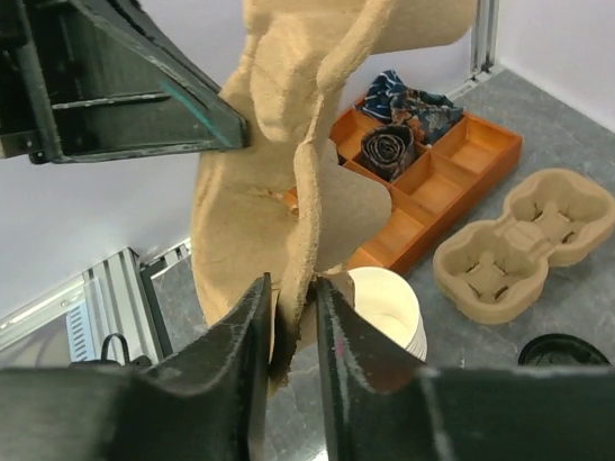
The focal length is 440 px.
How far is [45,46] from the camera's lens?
0.173m

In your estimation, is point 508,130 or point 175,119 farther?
point 508,130

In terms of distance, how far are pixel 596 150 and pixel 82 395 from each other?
29.20 inches

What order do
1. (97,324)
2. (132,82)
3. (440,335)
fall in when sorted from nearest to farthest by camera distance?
(132,82), (440,335), (97,324)

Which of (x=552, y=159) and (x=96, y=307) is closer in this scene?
(x=552, y=159)

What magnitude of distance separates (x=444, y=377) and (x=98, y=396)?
0.027 metres

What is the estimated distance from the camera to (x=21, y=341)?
702 millimetres

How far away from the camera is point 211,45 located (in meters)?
0.584

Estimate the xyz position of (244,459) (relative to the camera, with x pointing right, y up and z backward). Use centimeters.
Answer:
(-1.2, -4.4, -8.4)

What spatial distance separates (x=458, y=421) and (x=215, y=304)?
175 millimetres

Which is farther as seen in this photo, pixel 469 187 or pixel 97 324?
pixel 97 324

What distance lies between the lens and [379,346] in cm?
8.9

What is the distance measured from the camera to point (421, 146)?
0.649 m

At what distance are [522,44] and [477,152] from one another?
21.7cm

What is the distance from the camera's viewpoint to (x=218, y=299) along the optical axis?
19.7 centimetres

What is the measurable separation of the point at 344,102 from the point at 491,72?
28.1cm

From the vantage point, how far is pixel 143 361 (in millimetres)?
617

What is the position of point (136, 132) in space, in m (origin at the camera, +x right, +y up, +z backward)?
(-0.074, 0.043, -0.189)

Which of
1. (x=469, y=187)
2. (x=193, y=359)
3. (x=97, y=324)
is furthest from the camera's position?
(x=97, y=324)

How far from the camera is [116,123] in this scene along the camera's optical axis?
0.190 metres

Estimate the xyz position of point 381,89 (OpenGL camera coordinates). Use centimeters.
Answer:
(12.2, 23.2, -72.2)

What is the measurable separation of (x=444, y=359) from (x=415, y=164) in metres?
0.273

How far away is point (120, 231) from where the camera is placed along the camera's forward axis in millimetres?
731
